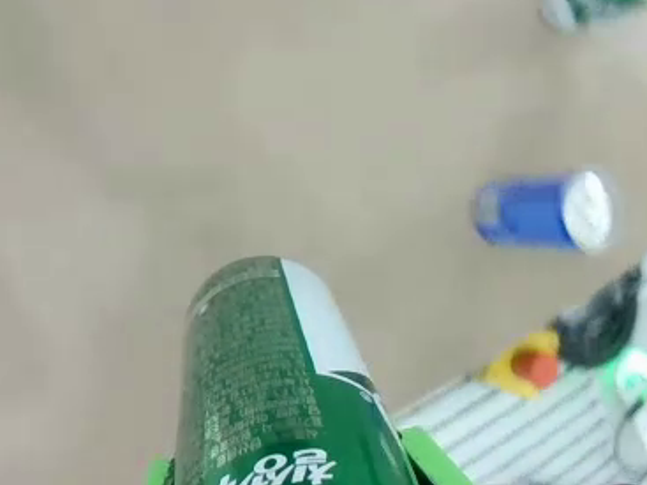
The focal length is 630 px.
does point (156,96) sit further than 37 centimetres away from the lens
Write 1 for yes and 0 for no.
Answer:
1
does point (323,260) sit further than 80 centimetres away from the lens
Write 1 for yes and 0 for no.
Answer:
0
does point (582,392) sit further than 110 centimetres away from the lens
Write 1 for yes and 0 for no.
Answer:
0
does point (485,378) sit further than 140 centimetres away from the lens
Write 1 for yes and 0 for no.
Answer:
0
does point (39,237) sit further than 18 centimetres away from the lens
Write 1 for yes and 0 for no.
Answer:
1
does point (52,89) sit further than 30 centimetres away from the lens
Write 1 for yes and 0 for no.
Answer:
1
